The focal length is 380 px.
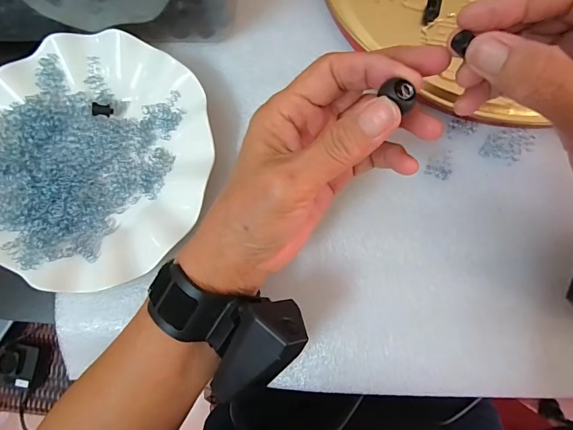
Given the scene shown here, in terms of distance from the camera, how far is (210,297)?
0.713ft

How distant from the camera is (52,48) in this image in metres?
0.280

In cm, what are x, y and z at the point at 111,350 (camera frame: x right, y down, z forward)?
(-11.2, 8.7, 24.3)

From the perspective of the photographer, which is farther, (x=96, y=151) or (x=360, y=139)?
(x=96, y=151)

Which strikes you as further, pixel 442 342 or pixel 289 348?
pixel 442 342

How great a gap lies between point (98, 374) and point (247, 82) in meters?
0.227

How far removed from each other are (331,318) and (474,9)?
0.195 meters

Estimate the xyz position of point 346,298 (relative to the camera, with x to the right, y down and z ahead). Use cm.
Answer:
(4.1, 5.8, 26.7)

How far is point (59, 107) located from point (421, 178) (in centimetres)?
27.4

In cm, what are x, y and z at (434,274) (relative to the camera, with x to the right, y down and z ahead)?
(10.2, 4.1, 26.6)

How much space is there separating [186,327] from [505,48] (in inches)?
8.33

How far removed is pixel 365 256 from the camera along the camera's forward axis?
0.269 m

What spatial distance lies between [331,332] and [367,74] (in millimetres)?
170

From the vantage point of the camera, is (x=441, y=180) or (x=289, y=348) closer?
(x=289, y=348)

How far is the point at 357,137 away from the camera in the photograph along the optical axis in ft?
0.596

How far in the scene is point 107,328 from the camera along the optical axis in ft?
0.914

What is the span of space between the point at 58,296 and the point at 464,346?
0.292 m

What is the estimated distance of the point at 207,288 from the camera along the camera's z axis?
0.706 feet

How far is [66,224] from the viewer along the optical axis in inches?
10.75

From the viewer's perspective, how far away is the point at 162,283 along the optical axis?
0.222 m

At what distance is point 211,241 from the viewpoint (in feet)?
0.685

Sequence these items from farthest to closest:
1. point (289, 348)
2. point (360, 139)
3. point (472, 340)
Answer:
point (472, 340)
point (289, 348)
point (360, 139)

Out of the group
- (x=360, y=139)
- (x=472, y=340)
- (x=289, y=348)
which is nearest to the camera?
(x=360, y=139)
